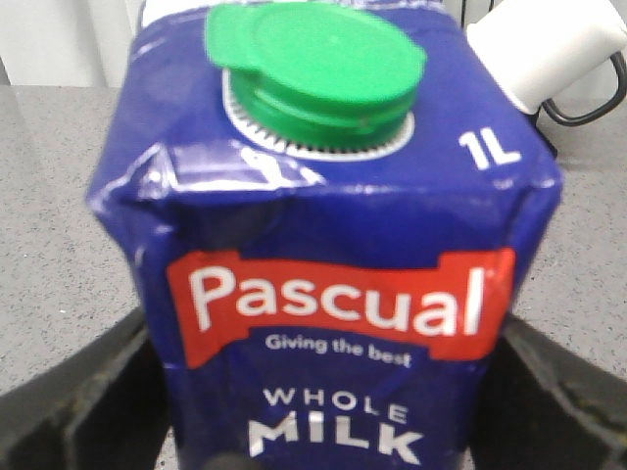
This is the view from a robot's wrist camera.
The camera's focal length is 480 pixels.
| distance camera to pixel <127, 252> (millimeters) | 63 |
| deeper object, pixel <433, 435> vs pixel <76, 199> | pixel <76, 199> |
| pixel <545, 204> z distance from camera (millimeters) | 60 |
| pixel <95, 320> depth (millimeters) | 302 |
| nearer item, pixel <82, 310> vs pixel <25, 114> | pixel <82, 310> |
